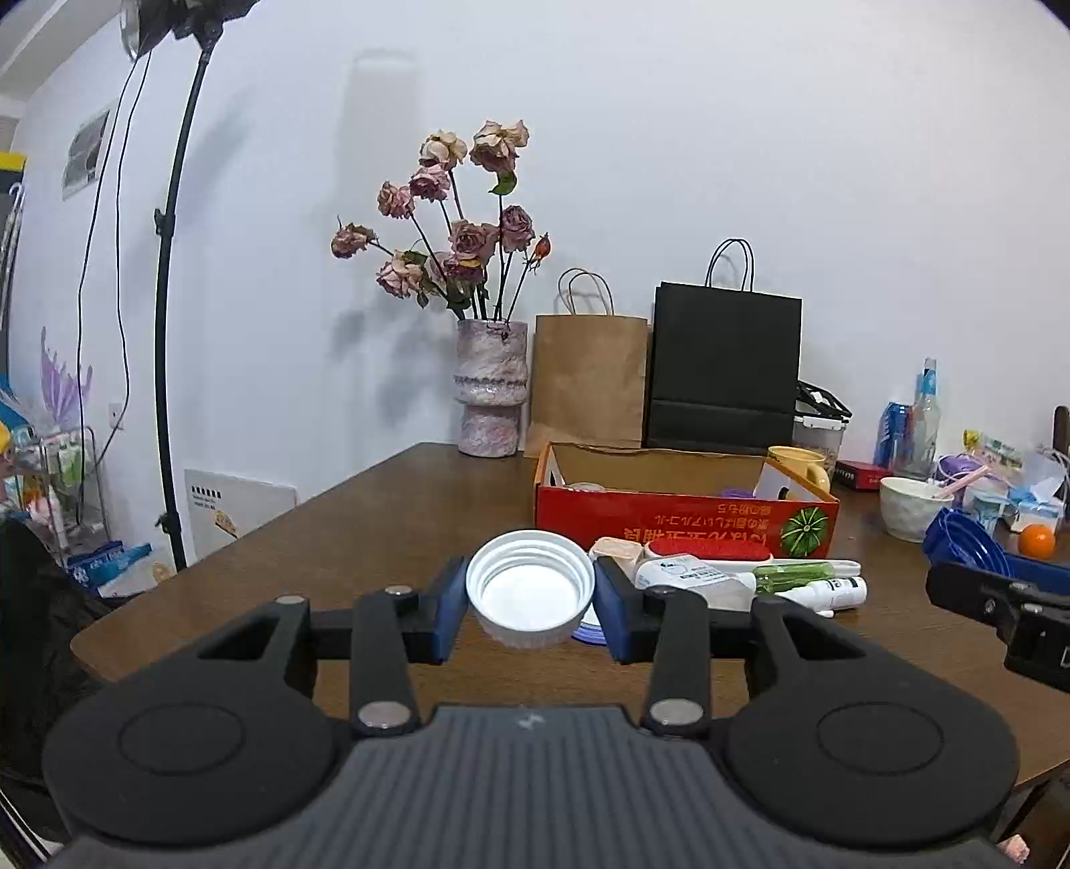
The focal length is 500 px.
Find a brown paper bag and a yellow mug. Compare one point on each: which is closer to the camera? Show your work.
Brown paper bag: at (588, 363), depth ≈ 85.9 cm
Yellow mug: at (804, 456), depth ≈ 70.0 cm
Depths: 70.0 < 85.9
Closer to the camera: yellow mug
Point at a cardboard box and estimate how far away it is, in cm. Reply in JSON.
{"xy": [674, 511], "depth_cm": 46.8}
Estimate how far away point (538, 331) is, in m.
0.895
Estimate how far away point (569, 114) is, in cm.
82.4
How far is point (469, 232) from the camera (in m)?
0.702
